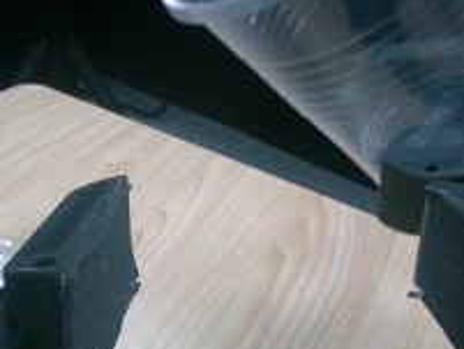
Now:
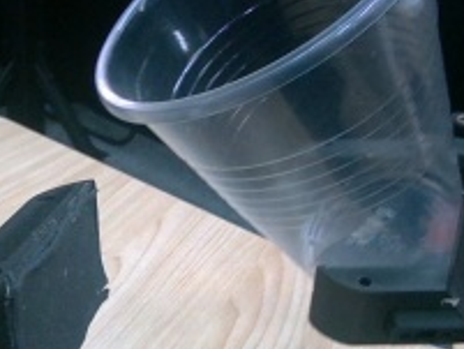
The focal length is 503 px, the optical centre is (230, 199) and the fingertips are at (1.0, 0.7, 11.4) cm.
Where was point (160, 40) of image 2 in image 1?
out of view
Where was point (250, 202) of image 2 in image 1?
[309, 97]
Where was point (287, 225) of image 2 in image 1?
[345, 119]
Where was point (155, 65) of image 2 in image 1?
out of view
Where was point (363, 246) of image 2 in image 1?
[425, 136]
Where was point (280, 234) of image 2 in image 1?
[339, 129]
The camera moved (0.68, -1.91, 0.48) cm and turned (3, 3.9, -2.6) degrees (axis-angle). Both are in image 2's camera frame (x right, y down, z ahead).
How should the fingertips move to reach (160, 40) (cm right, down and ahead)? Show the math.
In image 1: out of view, so can't triangulate
Depth ≈ 12.1 cm
Right of the camera = (x − centre x) × depth ÷ focal length = (160 − 230) × 12.1 ÷ 503 = -1.7 cm
Down from the camera = (y − centre y) × depth ÷ focal length = (40 − 199) × 12.1 ÷ 503 = -3.8 cm
From the fingertips = (right, down, depth) − fingertips = (-1.7, -3.8, 12.1) − (1.0, 0.7, 11.4) = (-2.7, -4.5, 0.7) cm
If I closed now, would that point be between the fingertips? no
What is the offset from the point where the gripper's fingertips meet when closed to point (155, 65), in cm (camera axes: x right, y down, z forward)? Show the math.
In image 1: out of view, so can't triangulate
Depth ≈ 11.9 cm
Right of the camera = (x − centre x) × depth ÷ focal length = (155 − 230) × 11.9 ÷ 503 = -1.8 cm
Down from the camera = (y − centre y) × depth ÷ focal length = (65 − 199) × 11.9 ÷ 503 = -3.2 cm
From the fingertips = (right, down, depth) − fingertips = (-1.8, -3.2, 11.9) − (1.0, 0.7, 11.4) = (-2.8, -3.9, 0.5) cm
If I closed now, would that point be between the fingertips? no
